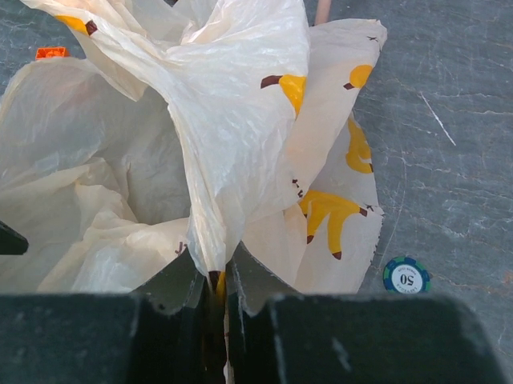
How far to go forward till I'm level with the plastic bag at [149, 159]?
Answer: 0.157 meters.
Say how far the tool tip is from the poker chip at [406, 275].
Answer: 0.232 meters.
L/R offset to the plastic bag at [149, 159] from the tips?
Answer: 0.067 meters to the left.
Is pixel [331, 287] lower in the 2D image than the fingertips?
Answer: Yes.
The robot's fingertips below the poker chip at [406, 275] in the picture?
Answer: No.
